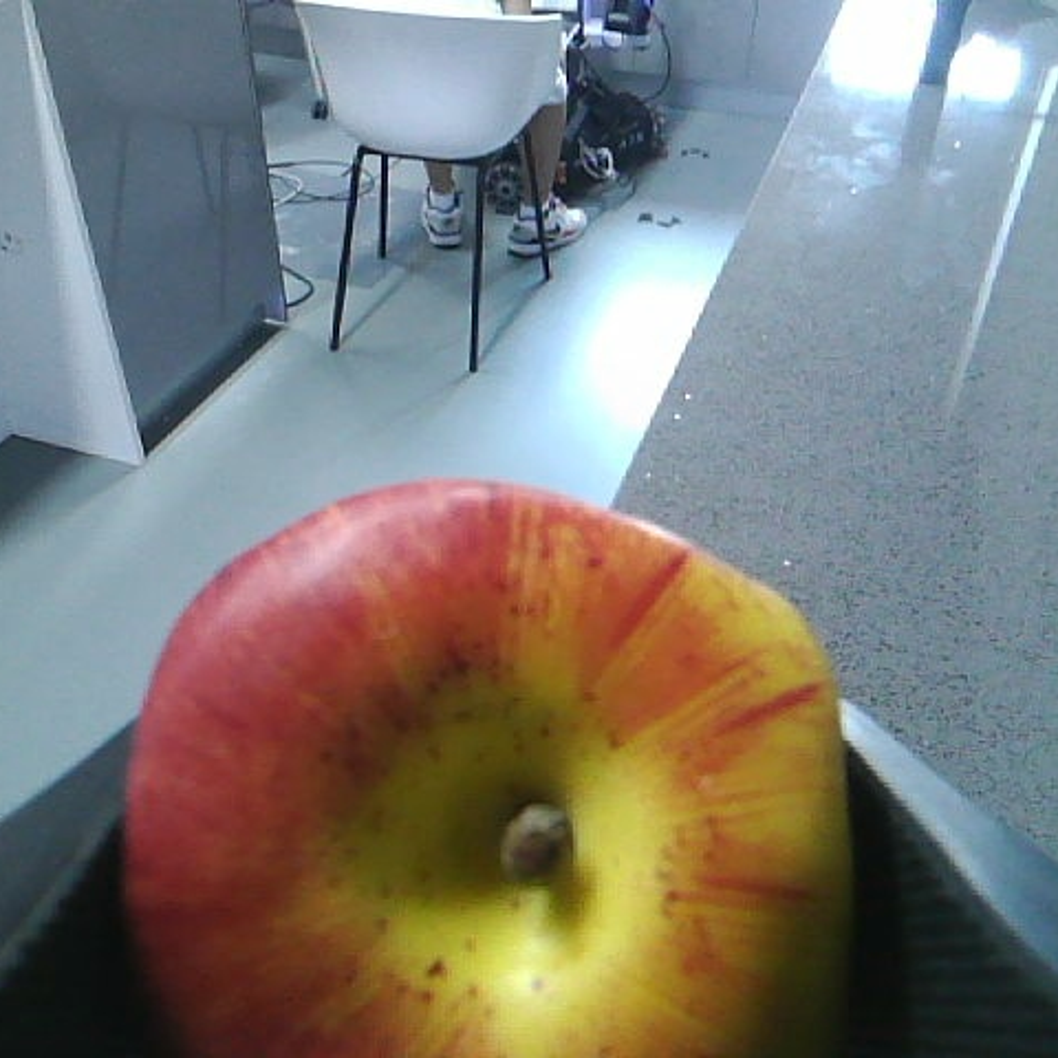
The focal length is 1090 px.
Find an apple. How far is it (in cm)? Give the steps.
Position in the image: (490, 772)
Endpoints: (131, 768), (843, 768)
Apparent span = 843 - 131 = 712 px
Physical span ~ 5.9 cm
Depth = focal length * physical span / apparent span = 1090 * 5.9 / 712 = 9.0 cm
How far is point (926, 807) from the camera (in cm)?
9.1
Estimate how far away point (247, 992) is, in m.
0.081
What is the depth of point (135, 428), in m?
2.251
